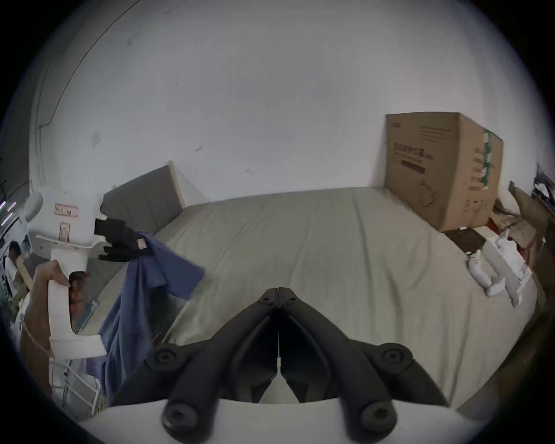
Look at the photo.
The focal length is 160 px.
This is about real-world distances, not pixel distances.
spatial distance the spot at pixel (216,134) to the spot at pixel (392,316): 47 inches
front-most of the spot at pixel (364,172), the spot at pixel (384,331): The spot at pixel (384,331)
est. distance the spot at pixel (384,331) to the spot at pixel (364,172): 38 inches
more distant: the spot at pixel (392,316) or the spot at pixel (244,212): The spot at pixel (244,212)
